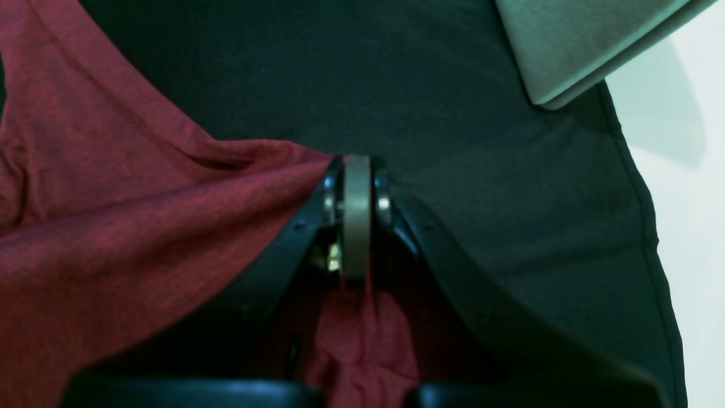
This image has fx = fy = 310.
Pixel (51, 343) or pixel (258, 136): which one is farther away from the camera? pixel (258, 136)
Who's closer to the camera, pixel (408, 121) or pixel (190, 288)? pixel (190, 288)
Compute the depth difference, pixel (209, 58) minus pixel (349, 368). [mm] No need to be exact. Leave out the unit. 45
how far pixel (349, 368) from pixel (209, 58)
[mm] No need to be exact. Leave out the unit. 208
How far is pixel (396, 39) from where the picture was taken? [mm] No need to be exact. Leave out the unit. 228
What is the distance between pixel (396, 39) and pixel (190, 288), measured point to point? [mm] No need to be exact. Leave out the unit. 210
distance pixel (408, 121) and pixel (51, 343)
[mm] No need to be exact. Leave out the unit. 227
